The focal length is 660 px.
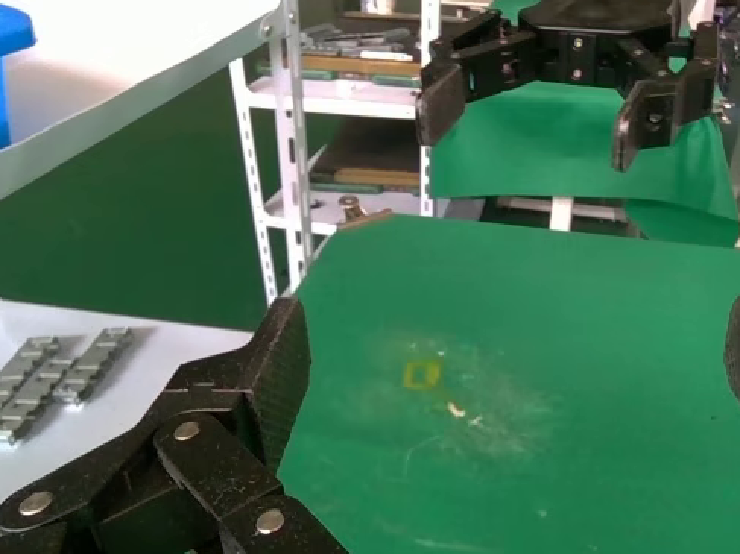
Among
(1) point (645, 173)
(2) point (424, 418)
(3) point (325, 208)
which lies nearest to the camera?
(2) point (424, 418)

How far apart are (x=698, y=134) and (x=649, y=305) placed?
2.276 ft

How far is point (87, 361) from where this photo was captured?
775 millimetres

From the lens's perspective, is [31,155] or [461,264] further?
[461,264]

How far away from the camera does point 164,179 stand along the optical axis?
103.63 inches

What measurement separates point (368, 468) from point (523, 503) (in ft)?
0.397

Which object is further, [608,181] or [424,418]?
[608,181]

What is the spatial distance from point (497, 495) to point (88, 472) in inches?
16.76

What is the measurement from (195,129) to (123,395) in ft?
8.098

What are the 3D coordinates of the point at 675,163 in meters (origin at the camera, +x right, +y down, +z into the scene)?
(0.604, -0.226, 1.234)

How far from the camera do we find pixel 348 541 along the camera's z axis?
1.522ft

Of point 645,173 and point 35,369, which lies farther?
point 645,173

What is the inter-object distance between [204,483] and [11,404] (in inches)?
27.81

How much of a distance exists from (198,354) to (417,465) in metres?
0.378

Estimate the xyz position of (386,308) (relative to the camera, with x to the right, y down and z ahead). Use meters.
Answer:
(0.019, 0.033, 0.681)

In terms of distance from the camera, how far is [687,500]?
468mm

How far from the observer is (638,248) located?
0.768 meters

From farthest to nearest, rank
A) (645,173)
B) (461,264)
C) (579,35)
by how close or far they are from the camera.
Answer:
(645,173) > (461,264) > (579,35)

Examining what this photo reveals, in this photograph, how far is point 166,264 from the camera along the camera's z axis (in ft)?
7.076

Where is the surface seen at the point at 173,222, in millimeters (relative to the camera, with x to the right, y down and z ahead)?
(-654, -186, 2374)

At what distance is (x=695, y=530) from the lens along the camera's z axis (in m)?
0.447

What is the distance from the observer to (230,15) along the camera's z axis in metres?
0.571

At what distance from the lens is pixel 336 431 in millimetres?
547
